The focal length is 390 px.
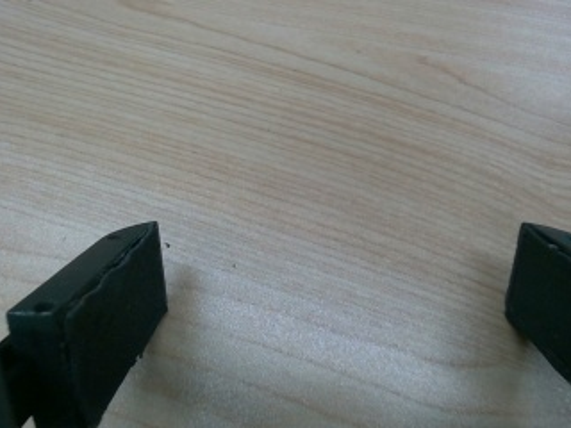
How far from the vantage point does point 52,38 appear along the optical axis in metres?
0.143

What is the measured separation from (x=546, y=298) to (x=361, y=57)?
97 mm

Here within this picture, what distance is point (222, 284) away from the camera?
0.101 meters

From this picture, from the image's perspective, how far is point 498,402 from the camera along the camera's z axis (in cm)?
8.6

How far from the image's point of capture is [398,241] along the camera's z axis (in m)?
0.104

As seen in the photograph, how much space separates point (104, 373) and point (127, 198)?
0.060 meters

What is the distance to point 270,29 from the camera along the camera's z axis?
141 millimetres

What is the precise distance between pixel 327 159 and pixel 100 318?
0.076 metres

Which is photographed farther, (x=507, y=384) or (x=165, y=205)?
(x=165, y=205)

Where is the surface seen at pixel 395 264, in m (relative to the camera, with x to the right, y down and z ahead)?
(0.029, 0.013, 0.101)

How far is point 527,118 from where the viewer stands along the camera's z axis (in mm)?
121

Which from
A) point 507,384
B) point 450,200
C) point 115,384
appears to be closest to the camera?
point 115,384

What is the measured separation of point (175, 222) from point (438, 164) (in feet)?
0.257

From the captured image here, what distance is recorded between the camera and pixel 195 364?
0.303ft

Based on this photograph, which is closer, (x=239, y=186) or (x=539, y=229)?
(x=539, y=229)

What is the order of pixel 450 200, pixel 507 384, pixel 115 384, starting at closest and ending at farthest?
pixel 115 384
pixel 507 384
pixel 450 200

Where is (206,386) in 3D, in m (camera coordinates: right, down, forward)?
(-0.018, 0.040, 0.090)

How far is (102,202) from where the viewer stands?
11.3 centimetres

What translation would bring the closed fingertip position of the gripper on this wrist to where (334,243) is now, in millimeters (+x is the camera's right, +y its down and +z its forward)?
(-1, 2, -7)

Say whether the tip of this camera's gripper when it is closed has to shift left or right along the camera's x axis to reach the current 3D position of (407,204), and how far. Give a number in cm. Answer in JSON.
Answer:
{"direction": "right", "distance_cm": 2.1}

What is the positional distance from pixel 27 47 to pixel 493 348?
0.176m

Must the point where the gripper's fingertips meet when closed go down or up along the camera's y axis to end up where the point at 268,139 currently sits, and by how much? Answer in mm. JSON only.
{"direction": "up", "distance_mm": 29}

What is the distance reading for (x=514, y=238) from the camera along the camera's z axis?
4.07 inches

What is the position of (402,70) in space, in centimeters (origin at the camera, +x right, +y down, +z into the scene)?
(4.0, -4.9, 13.1)

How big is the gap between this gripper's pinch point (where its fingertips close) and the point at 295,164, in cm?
2.4
